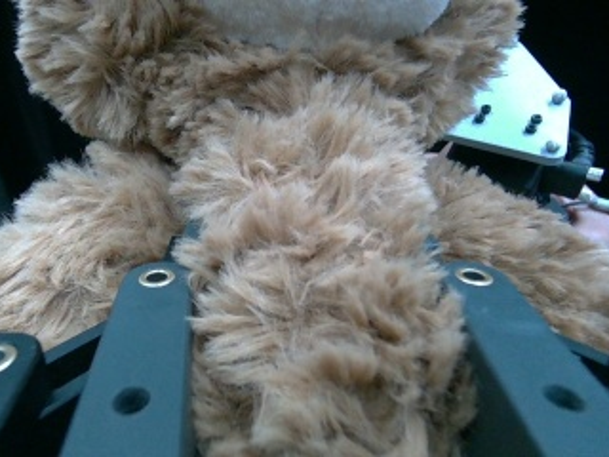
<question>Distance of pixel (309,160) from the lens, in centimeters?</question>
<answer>9.0 cm</answer>
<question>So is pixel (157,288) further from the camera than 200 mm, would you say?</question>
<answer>nope</answer>
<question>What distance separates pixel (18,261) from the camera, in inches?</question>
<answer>3.5 in</answer>
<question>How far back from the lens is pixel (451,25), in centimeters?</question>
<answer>11.0 cm</answer>
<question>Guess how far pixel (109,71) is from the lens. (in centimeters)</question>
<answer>10.2 cm</answer>
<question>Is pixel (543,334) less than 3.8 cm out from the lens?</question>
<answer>nope</answer>
